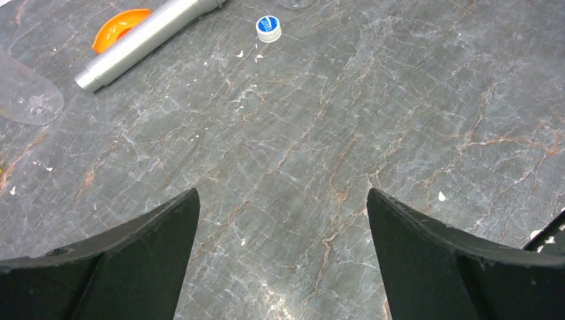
Operator: With y pointing up, when moving the mouse from the white cap at x=269, y=31 to the bottle at x=32, y=103, is the vertical offset negative or positive?
A) positive
B) negative
Robot: B)
Operator: Would a hand coming straight in from the left edge of the frame pass the white cap at x=269, y=31's horizontal position before reaching the bottle at x=32, y=103's?
A) no
B) yes
Robot: A)
Operator: If the image is given a quarter turn clockwise, would the silver cylinder at x=177, y=13 end up below or above the bottle at x=32, y=103?
A) below
B) above
Robot: A)
Operator: On a slide of this picture viewed from its reverse side, which way from the silver cylinder at x=177, y=13 is the white cap at x=269, y=31, right or left?
A) left
B) right
Robot: A)
